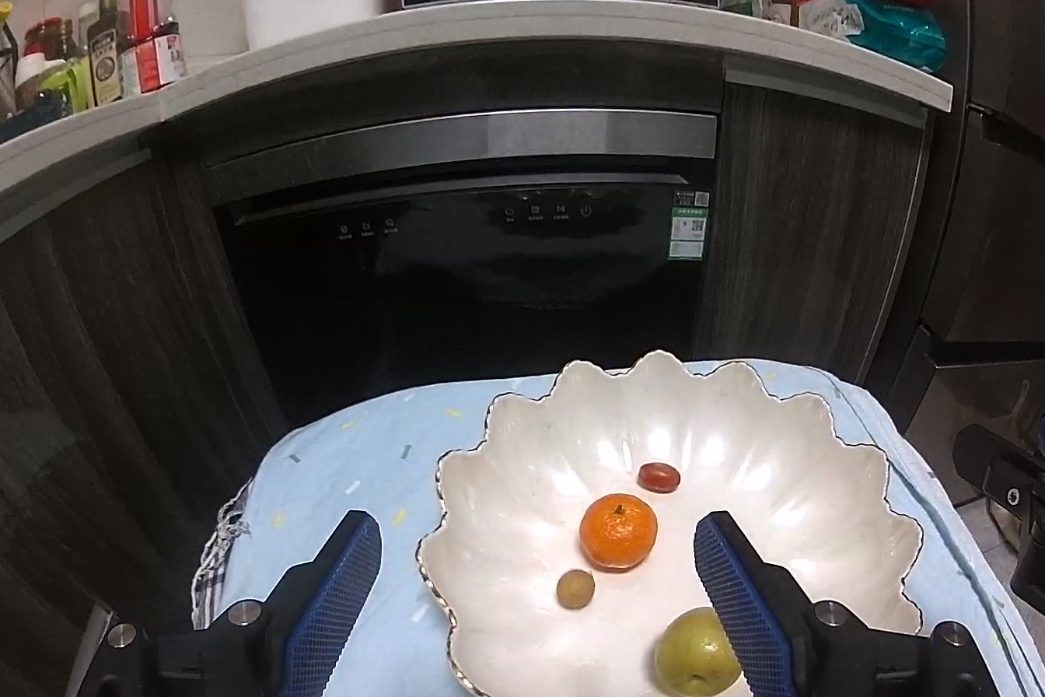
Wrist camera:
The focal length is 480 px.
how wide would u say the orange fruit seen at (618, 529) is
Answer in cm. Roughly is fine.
About 5 cm
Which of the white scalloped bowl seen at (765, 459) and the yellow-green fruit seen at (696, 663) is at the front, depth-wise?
The yellow-green fruit
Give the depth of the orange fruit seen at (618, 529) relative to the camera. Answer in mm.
About 261 mm
